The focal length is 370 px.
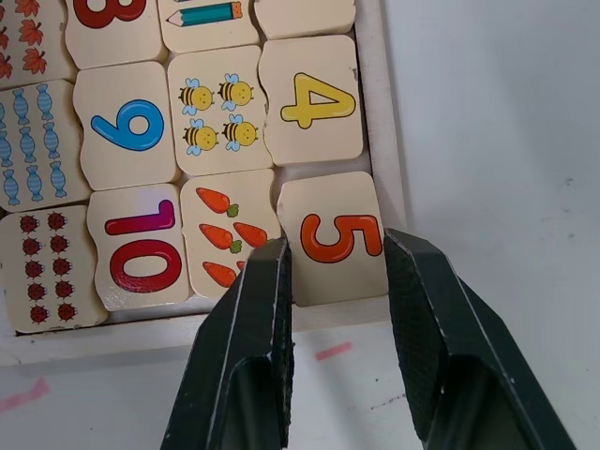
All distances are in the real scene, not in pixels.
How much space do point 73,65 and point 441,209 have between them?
11.7cm

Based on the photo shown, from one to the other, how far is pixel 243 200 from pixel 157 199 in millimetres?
25

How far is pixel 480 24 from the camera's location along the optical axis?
0.349 feet

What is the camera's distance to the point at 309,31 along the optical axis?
0.104m

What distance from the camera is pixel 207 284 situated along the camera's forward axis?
107mm

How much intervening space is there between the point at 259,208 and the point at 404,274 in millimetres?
45

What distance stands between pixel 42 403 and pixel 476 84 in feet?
0.540

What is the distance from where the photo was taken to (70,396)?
113 mm

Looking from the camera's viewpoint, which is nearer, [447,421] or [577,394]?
[447,421]

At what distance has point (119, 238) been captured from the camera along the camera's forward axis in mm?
107

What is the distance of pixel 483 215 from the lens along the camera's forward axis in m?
0.109

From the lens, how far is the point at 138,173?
107mm

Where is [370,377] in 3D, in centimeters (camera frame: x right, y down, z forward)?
(2.2, 4.7, 11.1)

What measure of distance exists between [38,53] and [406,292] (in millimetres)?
122

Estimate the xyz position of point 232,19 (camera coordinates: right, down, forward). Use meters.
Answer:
(-0.019, -0.059, 0.104)

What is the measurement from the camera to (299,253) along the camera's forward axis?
0.100 m

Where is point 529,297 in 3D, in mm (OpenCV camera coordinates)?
(69, 22, 110)

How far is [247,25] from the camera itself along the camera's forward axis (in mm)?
104

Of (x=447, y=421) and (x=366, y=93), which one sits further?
(x=366, y=93)

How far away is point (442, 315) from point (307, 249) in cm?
4.3
